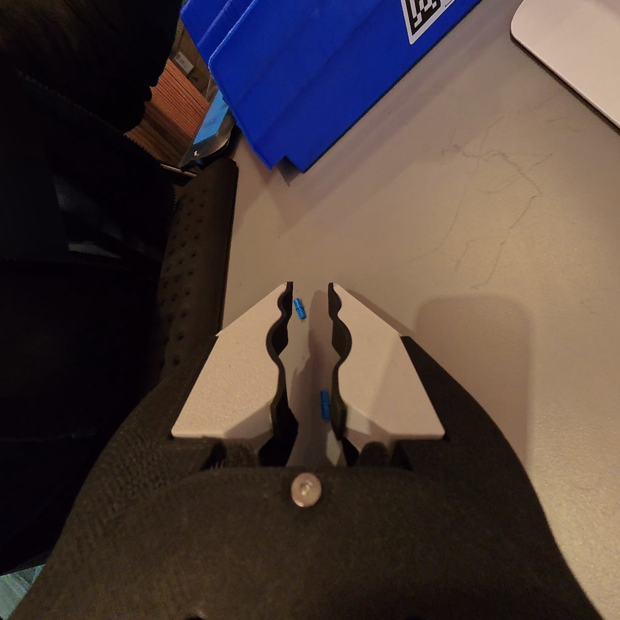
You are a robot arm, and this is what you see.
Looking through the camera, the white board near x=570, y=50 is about 139 millimeters away.
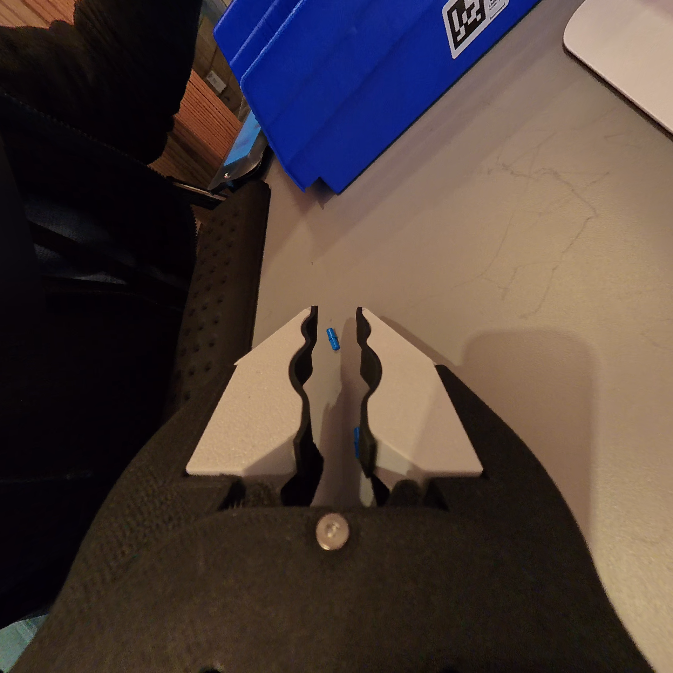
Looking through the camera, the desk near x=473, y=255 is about 157 millimeters away.
